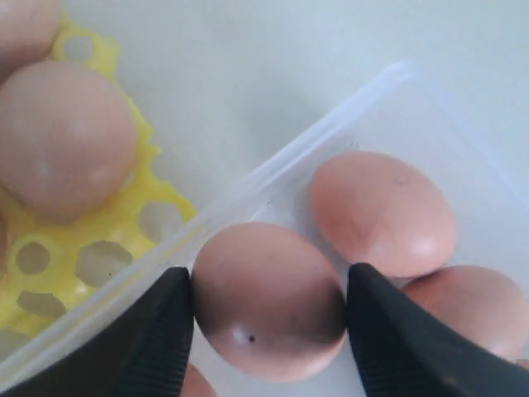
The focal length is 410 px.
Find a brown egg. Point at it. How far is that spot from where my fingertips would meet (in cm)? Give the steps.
Where the fingertips would meet: at (268, 296), depth: about 12.0 cm
Brown egg: at (270, 302), depth: about 10.8 cm
Forward = object depth - fingertip depth = 10.8 - 12.0 = -1.2 cm
Right of the fingertips: about 0.1 cm
Down from the fingertips: about -0.2 cm
Distance = sqrt(forward^2 + right^2 + down^2) = sqrt((-1.2)^2 + 0.1^2 + (-0.2)^2) = 1.2 cm
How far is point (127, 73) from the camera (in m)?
0.184
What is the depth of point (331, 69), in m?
0.197
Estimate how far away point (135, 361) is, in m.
0.074
